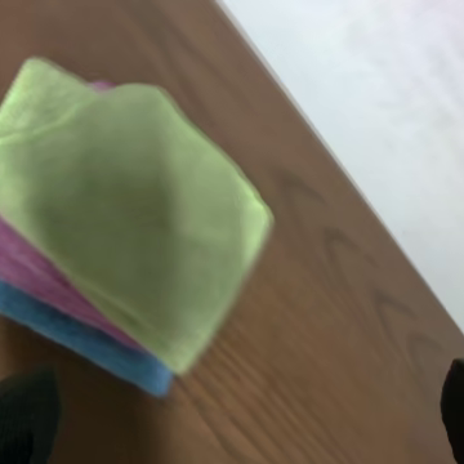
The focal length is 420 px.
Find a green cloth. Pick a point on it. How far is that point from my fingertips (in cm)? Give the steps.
Where the fingertips would meet: pixel (239, 381), depth ≈ 9.5 cm
Green cloth: pixel (92, 165), depth ≈ 21.2 cm
Forward = object depth − fingertip depth = 21.2 − 9.5 = 11.7 cm
Right of the fingertips ≈ -7.6 cm
Down from the fingertips ≈ -6.8 cm
Total distance = √(forward² + right² + down²) = √(11.7² + (-7.6)² + (-6.8)²) = 15.5 cm
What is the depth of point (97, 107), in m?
0.22
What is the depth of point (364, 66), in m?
0.44
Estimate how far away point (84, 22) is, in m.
0.32
